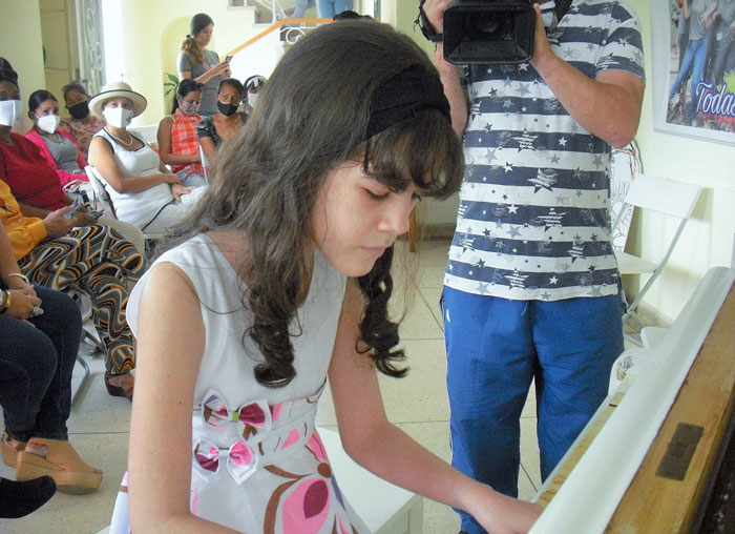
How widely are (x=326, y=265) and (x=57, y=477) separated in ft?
5.09

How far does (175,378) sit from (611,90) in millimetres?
949

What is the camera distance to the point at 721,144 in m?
3.04

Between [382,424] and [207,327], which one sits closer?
[207,327]

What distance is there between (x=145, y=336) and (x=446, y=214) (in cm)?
485

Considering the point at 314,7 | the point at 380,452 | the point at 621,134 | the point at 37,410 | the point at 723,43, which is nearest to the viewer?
the point at 380,452

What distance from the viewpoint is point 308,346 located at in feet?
3.51

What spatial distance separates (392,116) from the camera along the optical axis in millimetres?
863

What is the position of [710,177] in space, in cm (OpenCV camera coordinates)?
(154, -40, 316)

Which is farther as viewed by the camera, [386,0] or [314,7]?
[314,7]

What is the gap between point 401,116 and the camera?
87 cm

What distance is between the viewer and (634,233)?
3.87m

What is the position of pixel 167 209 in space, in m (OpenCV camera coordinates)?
(-1.16, -0.33, 4.09)

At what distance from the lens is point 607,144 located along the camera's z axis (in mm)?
1411

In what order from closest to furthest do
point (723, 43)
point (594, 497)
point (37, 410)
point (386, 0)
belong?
point (594, 497) → point (37, 410) → point (723, 43) → point (386, 0)

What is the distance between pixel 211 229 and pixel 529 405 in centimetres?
210

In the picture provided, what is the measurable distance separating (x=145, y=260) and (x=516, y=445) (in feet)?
8.39

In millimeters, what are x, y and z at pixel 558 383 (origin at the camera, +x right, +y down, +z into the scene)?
(385, 235, 1426)

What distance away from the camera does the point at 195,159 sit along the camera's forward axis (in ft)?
17.2

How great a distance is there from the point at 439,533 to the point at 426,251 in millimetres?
3360

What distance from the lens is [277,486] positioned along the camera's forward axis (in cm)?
101

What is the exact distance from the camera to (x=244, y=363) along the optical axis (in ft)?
3.22
